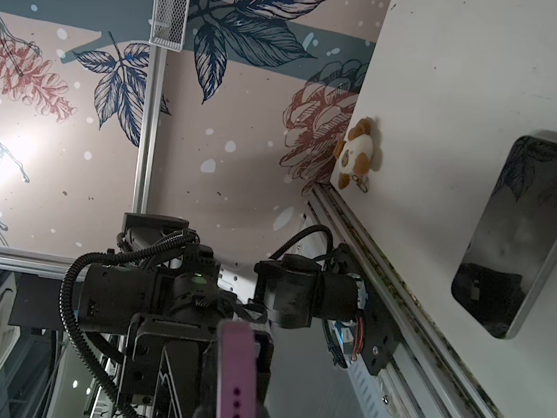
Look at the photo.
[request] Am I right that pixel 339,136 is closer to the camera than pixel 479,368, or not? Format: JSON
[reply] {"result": false}
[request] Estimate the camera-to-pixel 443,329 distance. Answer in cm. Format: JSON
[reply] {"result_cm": 37.4}
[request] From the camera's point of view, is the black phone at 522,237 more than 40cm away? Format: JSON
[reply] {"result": false}
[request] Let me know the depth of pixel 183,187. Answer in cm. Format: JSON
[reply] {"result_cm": 75.1}
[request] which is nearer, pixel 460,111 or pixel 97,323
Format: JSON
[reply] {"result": "pixel 97,323"}
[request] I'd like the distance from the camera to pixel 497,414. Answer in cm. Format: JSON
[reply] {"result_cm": 30.9}
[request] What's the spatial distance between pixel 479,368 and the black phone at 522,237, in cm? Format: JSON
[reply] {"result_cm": 11.1}
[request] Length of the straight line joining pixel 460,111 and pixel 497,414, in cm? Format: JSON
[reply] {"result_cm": 27.1}
